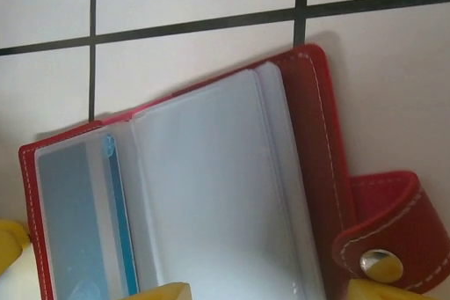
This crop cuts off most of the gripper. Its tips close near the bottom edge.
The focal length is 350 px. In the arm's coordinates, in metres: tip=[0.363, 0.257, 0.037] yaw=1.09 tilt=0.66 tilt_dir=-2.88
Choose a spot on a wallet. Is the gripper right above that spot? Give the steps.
Wallet: pixel (215, 186)
Spot straight below the gripper: (293, 281)
Gap right in the picture ≈ -0.028 m
Gap up in the picture ≈ 0.029 m
Picture right, in the arm's axes = (cos(yaw), sin(yaw)) = (cos(1.09), sin(1.09)) = (0.462, 0.887)
Picture up, in the arm's axes = (-sin(yaw), cos(yaw)) = (-0.887, 0.462)
Move = gap right × picture right + gap up × picture up = -0.028 × (0.462, 0.887) + 0.029 × (-0.887, 0.462) = (-0.039, -0.011) m
Target = tip + move = (0.363, 0.257) + (-0.039, -0.011) = (0.324, 0.246) m
Length of the move = √((-0.039)² + (-0.011)²) = 0.041 m
Lined up (within 0.02 m)? 0.041 ≥ 0.02, so no
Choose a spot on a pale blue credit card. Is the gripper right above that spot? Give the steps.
Pale blue credit card: pixel (79, 176)
Spot straight below the gripper: (293, 281)
Gap right in the picture ≈ -0.098 m
Gap up in the picture ≈ 0.034 m
Picture right, in the arm's axes = (cos(yaw), sin(yaw)) = (cos(1.09), sin(1.09)) = (0.462, 0.887)
Picture up, in the arm's axes = (-sin(yaw), cos(yaw)) = (-0.887, 0.462)
Move = gap right × picture right + gap up × picture up = -0.098 × (0.462, 0.887) + 0.034 × (-0.887, 0.462) = (-0.075, -0.071) m
Target = tip + move = (0.363, 0.257) + (-0.075, -0.071) = (0.288, 0.186) m
Length of the move = √((-0.075)² + (-0.071)²) = 0.103 m
Lined up (within 0.02 m)? 0.103 ≥ 0.02, so no
